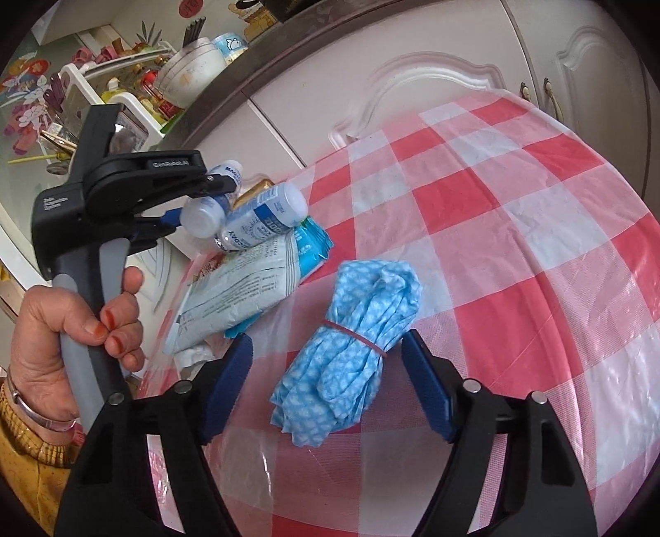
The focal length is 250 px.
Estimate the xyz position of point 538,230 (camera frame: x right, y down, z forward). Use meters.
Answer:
(0.122, -0.022, 0.106)

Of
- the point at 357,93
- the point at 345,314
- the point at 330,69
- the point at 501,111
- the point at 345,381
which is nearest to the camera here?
the point at 345,381

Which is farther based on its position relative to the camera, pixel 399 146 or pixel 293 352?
pixel 399 146

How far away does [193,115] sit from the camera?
290 mm

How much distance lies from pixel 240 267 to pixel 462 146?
0.23 m

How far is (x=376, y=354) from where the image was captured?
0.11 m

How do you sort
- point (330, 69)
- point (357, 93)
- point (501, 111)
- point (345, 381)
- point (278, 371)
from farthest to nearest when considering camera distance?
point (357, 93) → point (330, 69) → point (501, 111) → point (278, 371) → point (345, 381)

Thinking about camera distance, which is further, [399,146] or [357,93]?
[357,93]

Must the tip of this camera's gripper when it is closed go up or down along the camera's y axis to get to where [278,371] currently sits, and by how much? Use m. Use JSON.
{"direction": "down", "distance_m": 0.033}

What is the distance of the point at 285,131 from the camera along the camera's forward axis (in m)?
0.33

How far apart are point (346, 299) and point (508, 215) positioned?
11.4cm

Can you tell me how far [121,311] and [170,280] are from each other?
57.8 cm

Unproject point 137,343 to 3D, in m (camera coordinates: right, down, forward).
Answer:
(-0.114, 0.045, 0.117)

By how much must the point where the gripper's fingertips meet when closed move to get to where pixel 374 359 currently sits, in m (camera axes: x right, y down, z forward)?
(0.020, 0.004, -0.023)

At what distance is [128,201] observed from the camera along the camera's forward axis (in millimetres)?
115

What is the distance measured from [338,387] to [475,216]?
131 mm

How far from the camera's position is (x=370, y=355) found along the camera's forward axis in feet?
0.35

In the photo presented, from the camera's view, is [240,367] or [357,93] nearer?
[240,367]

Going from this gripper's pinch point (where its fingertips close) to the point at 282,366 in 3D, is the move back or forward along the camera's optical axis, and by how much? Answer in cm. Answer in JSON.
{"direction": "forward", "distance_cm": 3.2}

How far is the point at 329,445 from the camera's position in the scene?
0.11 metres

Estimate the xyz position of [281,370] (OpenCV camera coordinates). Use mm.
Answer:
(-30, 68, 159)

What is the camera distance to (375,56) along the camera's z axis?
23.7cm

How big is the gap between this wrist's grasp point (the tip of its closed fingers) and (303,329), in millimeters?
45

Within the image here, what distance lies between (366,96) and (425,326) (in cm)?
31.1

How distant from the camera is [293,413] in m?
0.10

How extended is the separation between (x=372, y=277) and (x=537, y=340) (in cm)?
9.0

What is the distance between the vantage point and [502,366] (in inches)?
3.38
